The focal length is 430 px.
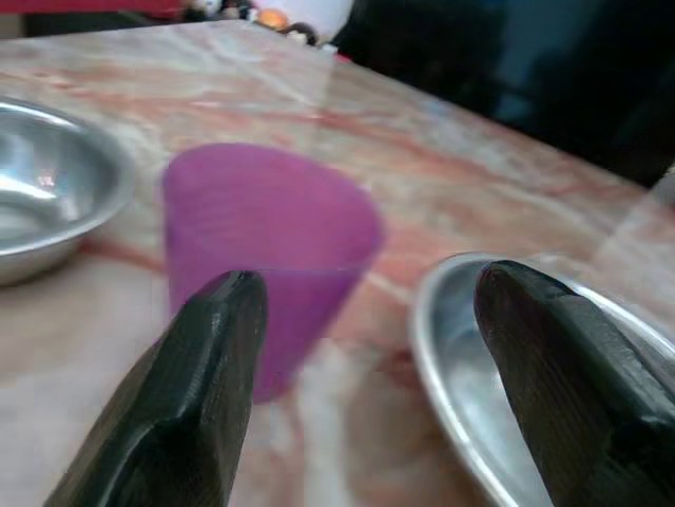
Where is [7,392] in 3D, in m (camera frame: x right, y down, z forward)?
(-0.109, 0.045, 0.138)

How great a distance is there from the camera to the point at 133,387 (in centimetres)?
6.1

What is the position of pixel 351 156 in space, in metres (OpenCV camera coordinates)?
(0.009, -0.093, 0.411)

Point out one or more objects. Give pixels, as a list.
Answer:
- purple cup (272, 244)

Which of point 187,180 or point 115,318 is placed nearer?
point 187,180

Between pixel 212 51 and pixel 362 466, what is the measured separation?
0.558m

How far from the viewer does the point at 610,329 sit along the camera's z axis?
68mm

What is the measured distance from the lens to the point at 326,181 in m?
0.168

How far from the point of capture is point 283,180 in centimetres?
16.2

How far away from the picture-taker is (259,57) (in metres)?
0.621

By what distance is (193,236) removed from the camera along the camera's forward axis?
116 millimetres

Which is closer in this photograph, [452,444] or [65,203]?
[452,444]

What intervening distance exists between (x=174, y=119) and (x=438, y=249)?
0.233 metres

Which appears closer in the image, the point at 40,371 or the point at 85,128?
the point at 40,371

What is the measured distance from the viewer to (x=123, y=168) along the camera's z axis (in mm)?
195

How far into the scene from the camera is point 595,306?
7.3cm

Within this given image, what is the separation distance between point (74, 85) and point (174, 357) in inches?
14.11

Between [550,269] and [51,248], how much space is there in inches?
13.70
